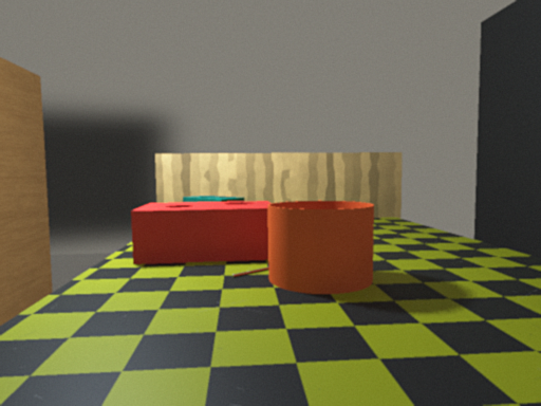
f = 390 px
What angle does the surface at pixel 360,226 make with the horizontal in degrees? 90
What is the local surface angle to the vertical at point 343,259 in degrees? 0
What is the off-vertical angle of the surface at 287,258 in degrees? 0
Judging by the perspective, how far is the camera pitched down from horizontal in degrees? 5
